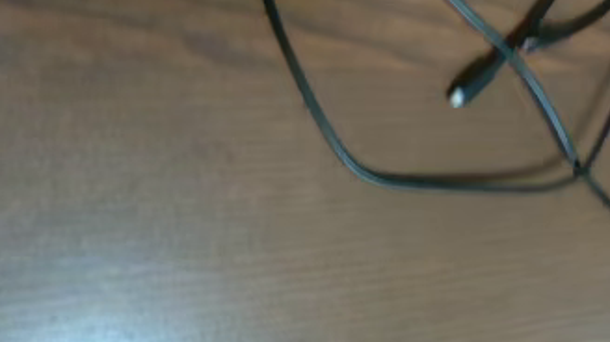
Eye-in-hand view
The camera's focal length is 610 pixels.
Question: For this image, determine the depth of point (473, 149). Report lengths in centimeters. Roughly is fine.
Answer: 30cm

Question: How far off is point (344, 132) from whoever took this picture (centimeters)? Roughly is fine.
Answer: 28cm

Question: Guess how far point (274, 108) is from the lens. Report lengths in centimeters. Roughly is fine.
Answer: 26cm

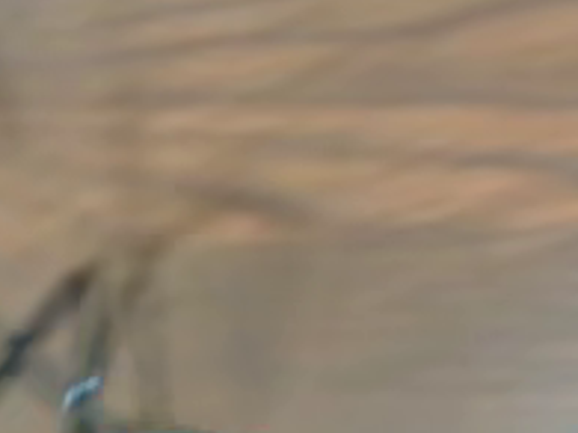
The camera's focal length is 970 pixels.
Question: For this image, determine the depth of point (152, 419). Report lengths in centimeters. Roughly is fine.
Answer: 30cm

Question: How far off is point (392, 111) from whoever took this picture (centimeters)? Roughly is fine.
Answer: 25cm

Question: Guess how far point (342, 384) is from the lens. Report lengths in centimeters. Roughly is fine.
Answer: 25cm

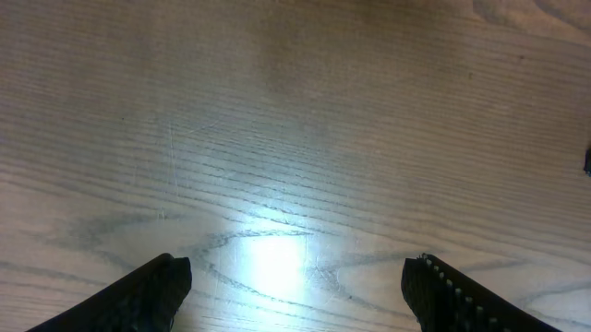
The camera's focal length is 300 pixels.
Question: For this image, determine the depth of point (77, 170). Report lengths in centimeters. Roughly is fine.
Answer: 22cm

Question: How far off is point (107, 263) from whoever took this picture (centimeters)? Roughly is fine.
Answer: 25cm

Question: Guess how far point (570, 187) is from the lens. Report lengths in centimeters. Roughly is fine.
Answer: 25cm

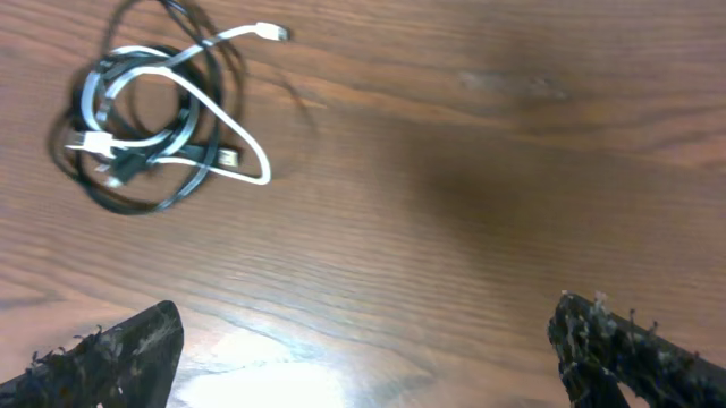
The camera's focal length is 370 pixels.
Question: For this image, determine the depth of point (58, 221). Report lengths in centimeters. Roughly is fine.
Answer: 28cm

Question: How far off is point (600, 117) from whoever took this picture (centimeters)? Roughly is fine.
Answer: 28cm

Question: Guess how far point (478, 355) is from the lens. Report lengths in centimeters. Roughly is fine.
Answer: 25cm

